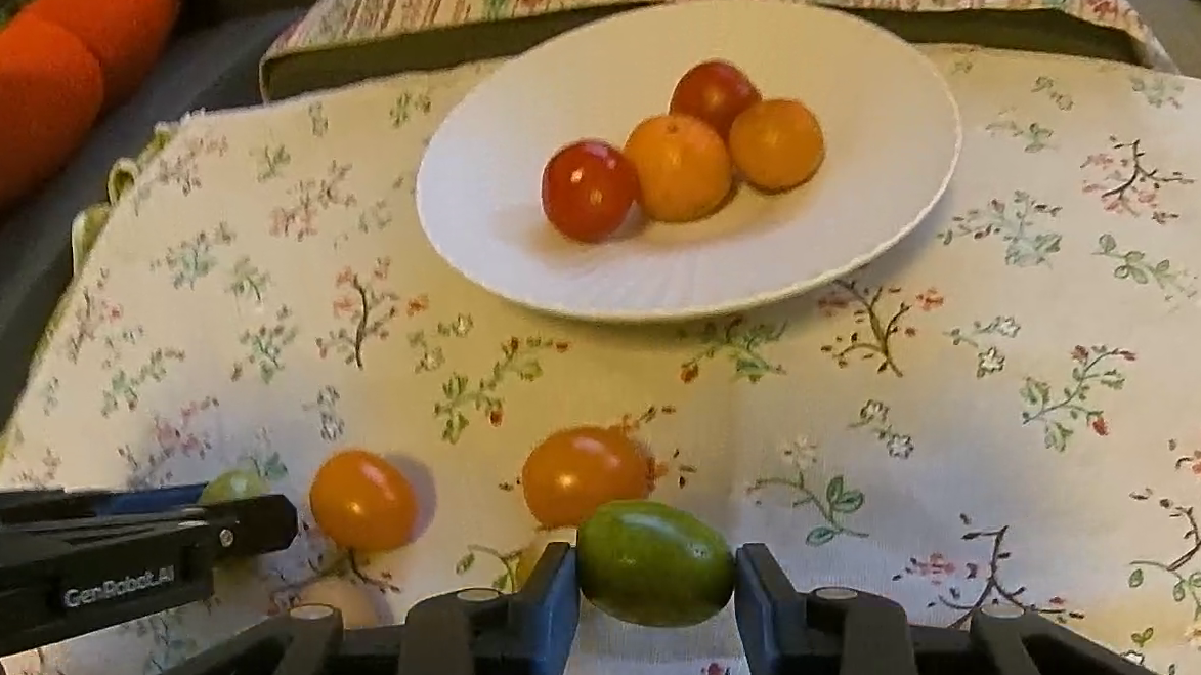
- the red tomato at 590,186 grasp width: 36mm.
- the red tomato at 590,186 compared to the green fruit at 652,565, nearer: The green fruit.
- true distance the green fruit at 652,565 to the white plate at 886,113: 220mm.
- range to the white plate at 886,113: 278mm.
